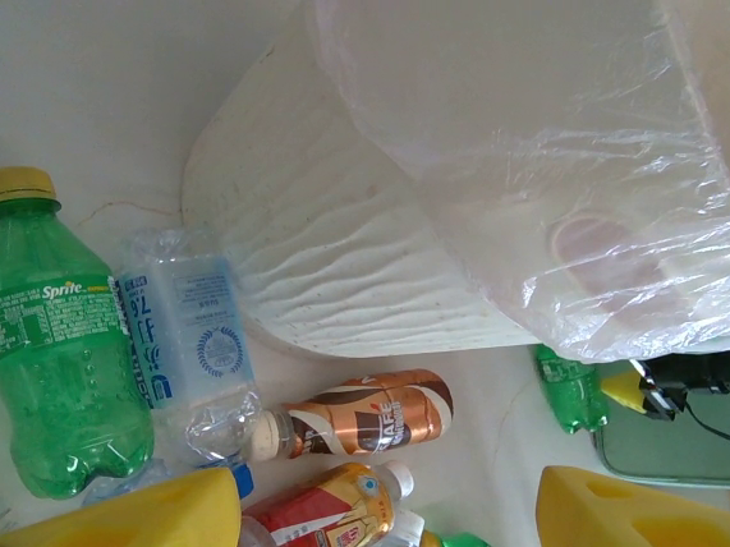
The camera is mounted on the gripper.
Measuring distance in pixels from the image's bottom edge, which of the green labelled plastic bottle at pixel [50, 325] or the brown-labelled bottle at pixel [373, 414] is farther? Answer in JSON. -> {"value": "the green labelled plastic bottle"}
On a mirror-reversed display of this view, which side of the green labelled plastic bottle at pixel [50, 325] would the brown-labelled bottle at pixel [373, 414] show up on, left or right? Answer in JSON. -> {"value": "left"}
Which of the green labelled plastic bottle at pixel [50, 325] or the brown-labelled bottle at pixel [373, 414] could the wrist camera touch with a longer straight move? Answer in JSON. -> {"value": "the brown-labelled bottle"}
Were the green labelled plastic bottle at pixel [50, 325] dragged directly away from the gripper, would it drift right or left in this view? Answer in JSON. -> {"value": "left"}
